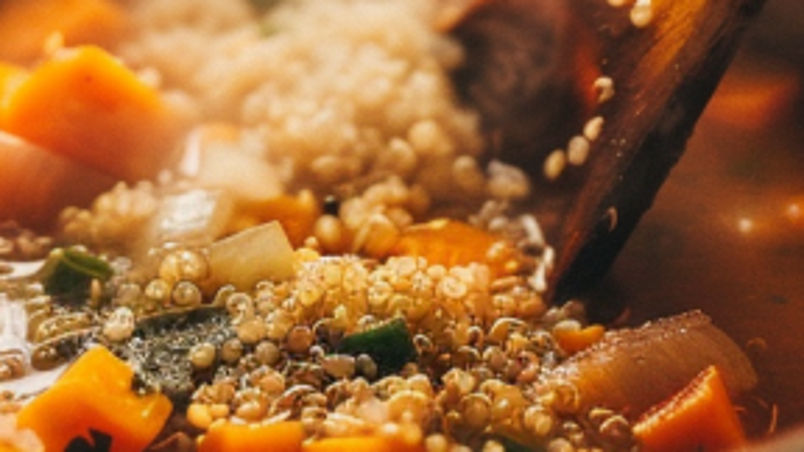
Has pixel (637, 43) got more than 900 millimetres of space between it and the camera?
no
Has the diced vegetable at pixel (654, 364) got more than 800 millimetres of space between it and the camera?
no
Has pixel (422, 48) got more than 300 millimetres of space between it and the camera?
yes
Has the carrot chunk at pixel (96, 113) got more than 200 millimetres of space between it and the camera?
yes
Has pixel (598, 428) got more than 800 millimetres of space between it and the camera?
no
